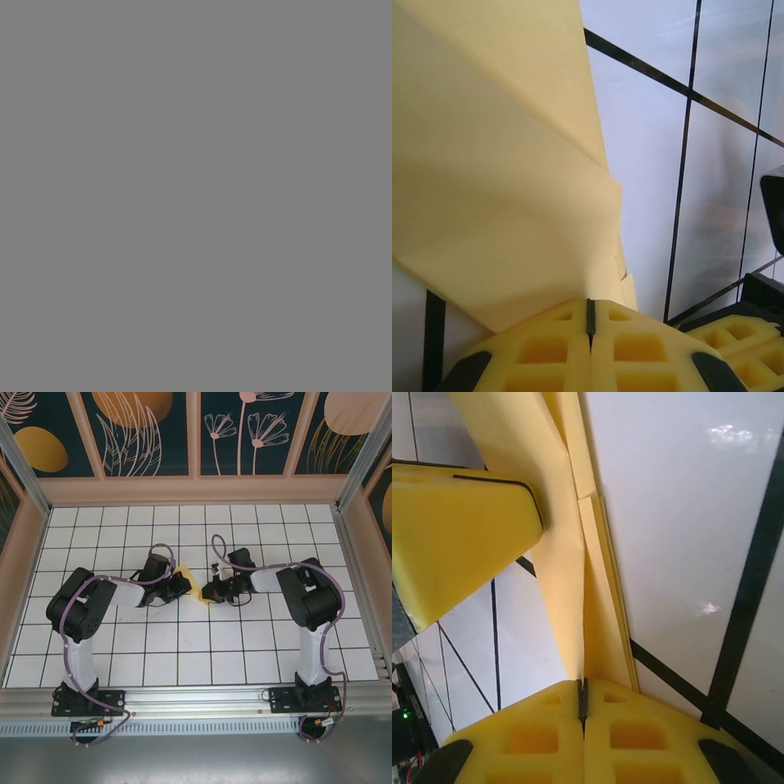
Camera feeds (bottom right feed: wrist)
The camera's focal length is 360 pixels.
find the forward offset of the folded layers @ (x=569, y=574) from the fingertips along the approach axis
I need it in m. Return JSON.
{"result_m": 0.013}

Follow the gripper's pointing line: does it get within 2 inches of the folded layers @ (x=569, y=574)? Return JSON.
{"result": true}

